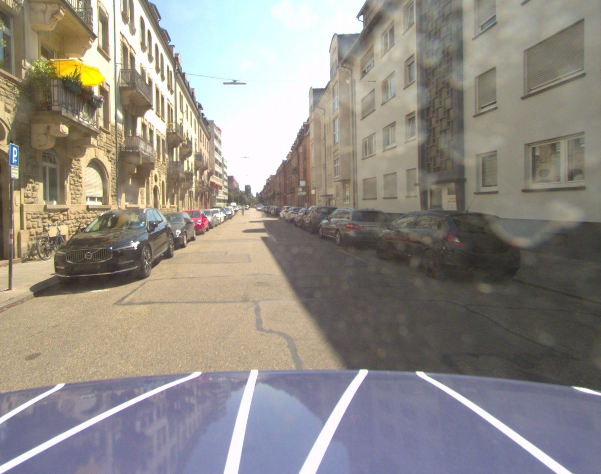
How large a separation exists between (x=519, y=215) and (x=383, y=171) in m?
9.79

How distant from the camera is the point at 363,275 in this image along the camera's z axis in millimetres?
7982

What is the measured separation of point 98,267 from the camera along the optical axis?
609 centimetres

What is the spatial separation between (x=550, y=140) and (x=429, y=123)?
19.5 feet

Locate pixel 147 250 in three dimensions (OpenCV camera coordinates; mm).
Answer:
(-3695, 331, 7272)

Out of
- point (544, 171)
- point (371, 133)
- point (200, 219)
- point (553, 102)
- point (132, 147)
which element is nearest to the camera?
point (553, 102)

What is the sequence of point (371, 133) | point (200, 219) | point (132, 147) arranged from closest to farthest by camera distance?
point (132, 147), point (200, 219), point (371, 133)

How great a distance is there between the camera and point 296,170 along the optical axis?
5918 cm

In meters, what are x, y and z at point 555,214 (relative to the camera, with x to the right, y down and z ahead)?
(6.73, -0.67, 9.84)

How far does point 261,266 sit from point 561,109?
8917 mm

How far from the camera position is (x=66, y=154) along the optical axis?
34.5 feet

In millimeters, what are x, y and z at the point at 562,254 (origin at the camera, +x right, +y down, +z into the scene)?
(6764, 406, 9741)

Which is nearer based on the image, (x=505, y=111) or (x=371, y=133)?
(x=505, y=111)

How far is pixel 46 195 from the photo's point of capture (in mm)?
9886

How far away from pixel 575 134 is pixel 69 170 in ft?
51.3

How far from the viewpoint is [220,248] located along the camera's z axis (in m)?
12.5

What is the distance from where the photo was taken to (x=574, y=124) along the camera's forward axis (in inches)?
358

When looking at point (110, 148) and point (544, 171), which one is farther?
point (110, 148)

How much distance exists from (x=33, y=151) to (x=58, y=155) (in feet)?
5.73

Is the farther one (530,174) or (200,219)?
(200,219)

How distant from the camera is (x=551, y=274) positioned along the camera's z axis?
27.5 ft

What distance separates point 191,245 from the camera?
13672 mm

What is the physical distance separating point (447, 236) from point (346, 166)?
765 inches
